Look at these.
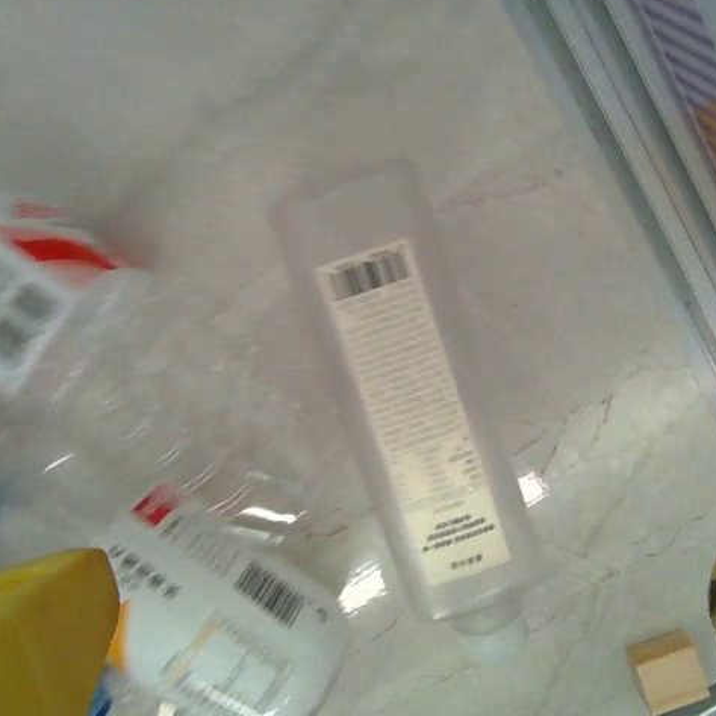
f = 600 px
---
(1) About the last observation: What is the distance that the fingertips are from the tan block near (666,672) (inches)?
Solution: ~10.1 inches
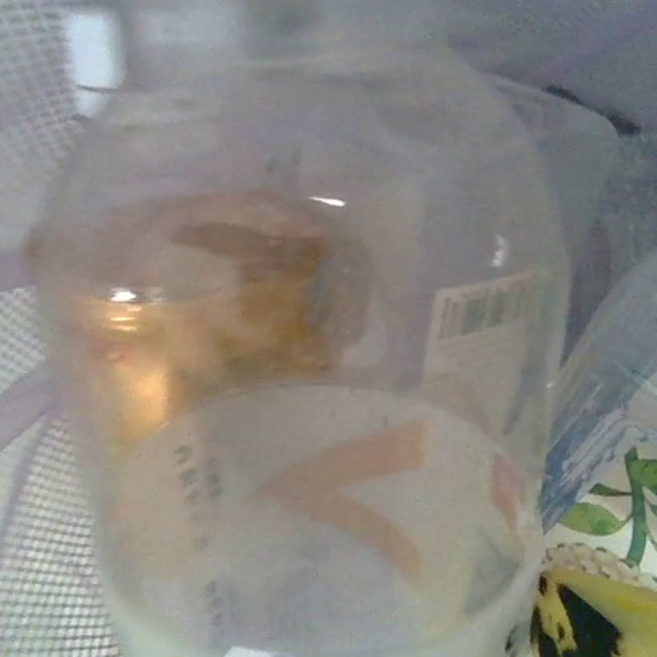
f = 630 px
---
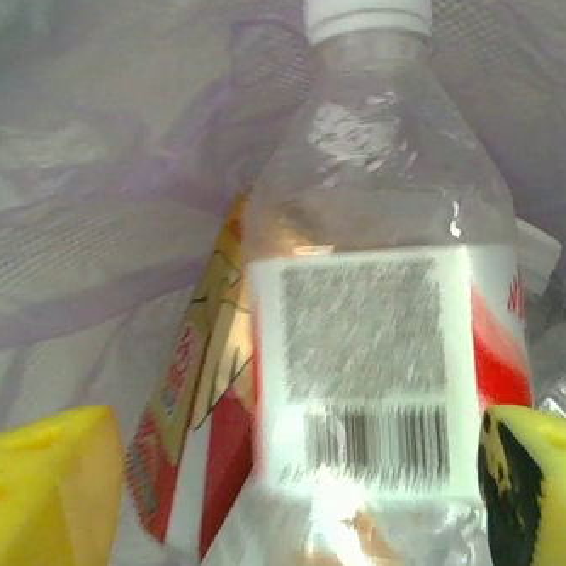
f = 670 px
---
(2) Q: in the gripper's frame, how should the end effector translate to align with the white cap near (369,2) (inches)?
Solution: right by 0.7 inches / up by 1.6 inches
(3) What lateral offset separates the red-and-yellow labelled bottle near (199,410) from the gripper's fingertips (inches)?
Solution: left by 1.4 inches
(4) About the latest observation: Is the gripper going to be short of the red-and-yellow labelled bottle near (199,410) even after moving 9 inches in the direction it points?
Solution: no
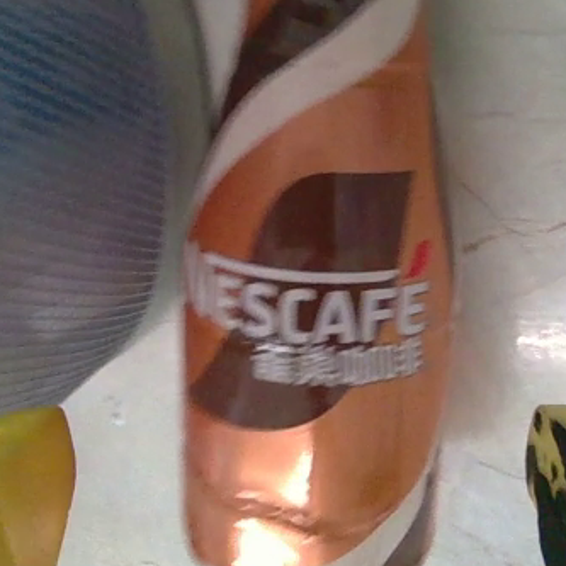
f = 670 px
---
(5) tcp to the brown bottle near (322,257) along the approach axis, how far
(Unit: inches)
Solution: ~1.1 inches
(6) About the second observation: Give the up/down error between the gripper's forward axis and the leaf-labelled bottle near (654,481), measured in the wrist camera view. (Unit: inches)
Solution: up by 0.3 inches
